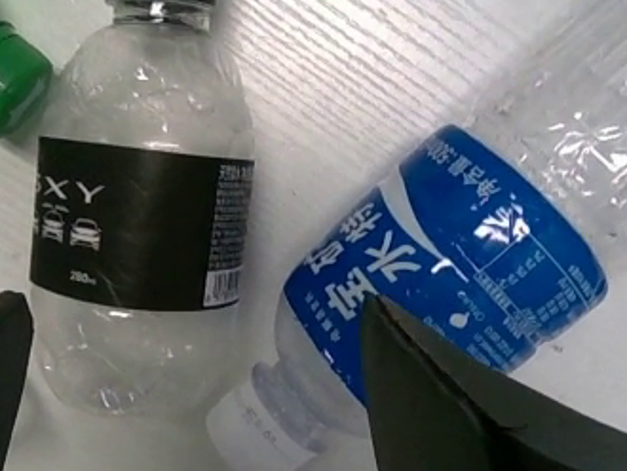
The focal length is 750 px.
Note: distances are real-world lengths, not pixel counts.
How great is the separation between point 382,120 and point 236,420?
0.350ft

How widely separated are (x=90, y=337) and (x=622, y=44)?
187 mm

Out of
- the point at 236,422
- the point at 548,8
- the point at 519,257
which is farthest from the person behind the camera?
the point at 548,8

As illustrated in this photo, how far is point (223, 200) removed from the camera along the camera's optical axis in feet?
0.660

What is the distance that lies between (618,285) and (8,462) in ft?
0.722

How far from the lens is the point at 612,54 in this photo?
24.6cm

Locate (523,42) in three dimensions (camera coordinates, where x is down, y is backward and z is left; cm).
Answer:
(-6.2, -24.6, -6.6)

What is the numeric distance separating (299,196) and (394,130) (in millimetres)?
38

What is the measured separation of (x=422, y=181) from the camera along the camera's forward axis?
202 mm

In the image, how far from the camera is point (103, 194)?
7.50 inches

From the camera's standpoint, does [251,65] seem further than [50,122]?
Yes

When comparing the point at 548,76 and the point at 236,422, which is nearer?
the point at 236,422

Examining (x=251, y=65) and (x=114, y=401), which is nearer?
(x=114, y=401)

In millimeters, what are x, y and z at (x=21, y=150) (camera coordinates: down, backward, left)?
(-29, -247, 101)

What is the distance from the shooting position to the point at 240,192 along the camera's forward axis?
209mm

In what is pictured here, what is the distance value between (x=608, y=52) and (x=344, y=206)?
96mm

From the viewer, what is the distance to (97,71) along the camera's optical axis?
0.640 feet

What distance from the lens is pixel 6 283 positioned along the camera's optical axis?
252 millimetres

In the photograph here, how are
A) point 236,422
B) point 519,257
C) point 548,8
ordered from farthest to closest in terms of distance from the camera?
point 548,8 → point 236,422 → point 519,257

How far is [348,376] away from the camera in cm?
19.8

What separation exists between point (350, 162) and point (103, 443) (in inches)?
5.19

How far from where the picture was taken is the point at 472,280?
0.630ft

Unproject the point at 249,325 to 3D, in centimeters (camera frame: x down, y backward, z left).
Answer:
(3.1, -25.5, 2.2)
